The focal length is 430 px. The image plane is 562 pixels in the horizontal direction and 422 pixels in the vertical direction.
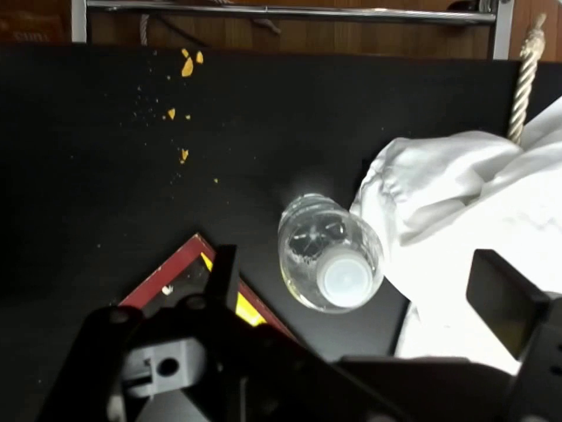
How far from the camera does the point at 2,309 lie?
418 millimetres

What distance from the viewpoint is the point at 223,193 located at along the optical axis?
0.406 m

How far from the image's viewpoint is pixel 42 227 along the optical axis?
1.341 feet

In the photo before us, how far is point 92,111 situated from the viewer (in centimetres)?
39.6

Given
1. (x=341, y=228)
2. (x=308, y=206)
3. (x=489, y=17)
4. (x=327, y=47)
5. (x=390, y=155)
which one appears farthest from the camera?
(x=327, y=47)

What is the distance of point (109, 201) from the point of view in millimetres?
406

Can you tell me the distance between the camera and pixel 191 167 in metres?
0.403

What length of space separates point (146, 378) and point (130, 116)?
33.2 cm

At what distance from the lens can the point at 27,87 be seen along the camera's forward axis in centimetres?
39.3

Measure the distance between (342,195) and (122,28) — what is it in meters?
0.601

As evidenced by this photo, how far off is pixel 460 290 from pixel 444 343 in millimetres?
56

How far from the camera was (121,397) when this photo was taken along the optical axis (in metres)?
0.085

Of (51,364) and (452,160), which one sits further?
(51,364)

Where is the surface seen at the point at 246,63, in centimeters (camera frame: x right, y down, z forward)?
(-3.2, -13.5, 39.3)

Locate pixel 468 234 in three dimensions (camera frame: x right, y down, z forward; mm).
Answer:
(154, 20, 358)

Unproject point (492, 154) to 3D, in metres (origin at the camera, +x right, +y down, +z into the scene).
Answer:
(0.182, -0.049, 0.376)

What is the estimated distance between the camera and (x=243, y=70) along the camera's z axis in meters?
0.393

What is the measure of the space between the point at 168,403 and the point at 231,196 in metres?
0.218

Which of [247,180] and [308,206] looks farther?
[247,180]

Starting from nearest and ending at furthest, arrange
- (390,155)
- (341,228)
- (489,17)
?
(341,228) < (390,155) < (489,17)

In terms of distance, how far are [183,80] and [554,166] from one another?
1.080ft

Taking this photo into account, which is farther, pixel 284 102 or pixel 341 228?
pixel 284 102

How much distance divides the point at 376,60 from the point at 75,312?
37.5cm
